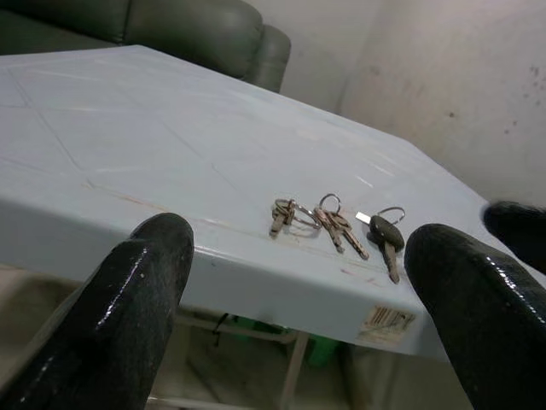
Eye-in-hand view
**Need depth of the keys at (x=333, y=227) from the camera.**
28.6 cm

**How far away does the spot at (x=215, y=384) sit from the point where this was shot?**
87.3 cm

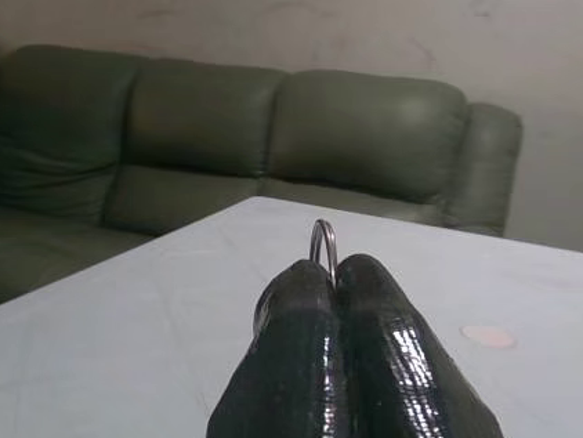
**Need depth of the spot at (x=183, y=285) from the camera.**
53.2 cm

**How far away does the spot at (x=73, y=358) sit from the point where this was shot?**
38.1 cm

